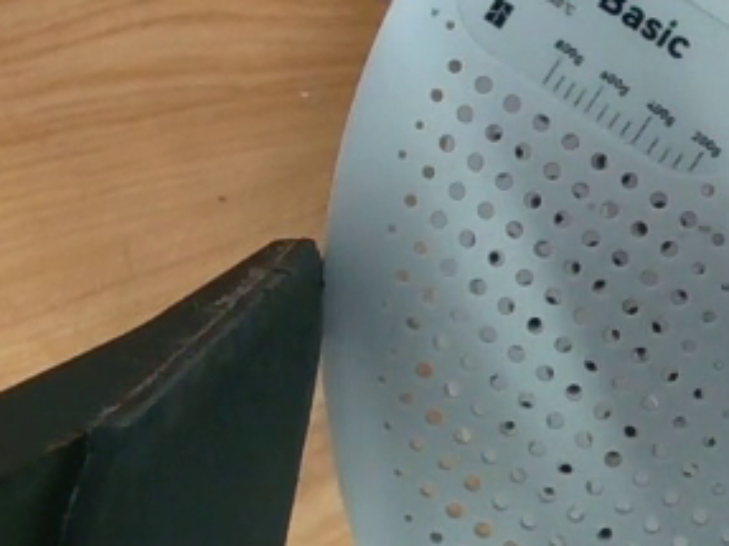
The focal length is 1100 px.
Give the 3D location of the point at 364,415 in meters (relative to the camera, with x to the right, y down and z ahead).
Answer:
(0.001, 0.019, 0.152)

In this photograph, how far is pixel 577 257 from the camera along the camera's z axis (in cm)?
14.2

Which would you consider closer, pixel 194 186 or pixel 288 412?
pixel 288 412

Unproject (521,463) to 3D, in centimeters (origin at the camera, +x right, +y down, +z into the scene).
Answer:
(2.1, 2.5, 14.8)

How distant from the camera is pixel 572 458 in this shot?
146 millimetres

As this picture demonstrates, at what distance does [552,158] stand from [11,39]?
126mm

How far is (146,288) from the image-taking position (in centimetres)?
22.5

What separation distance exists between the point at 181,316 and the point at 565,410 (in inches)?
2.03

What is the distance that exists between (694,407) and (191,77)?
0.122m

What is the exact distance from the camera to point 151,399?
10.0 cm

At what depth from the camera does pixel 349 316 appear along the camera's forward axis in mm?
151

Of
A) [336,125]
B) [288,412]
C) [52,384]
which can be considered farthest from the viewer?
[336,125]

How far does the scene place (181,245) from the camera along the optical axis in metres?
0.224

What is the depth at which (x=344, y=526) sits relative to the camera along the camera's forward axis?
0.226 metres

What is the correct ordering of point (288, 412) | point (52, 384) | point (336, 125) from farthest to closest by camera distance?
1. point (336, 125)
2. point (288, 412)
3. point (52, 384)

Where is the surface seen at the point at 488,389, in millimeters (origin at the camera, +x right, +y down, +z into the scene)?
(17, 15, 147)

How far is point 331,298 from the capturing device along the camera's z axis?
151 mm

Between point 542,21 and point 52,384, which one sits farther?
point 542,21

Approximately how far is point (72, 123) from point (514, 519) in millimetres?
122

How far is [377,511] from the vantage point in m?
0.154

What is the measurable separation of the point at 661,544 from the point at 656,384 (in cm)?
2.1

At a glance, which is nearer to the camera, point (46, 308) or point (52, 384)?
point (52, 384)

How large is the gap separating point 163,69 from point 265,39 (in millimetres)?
20
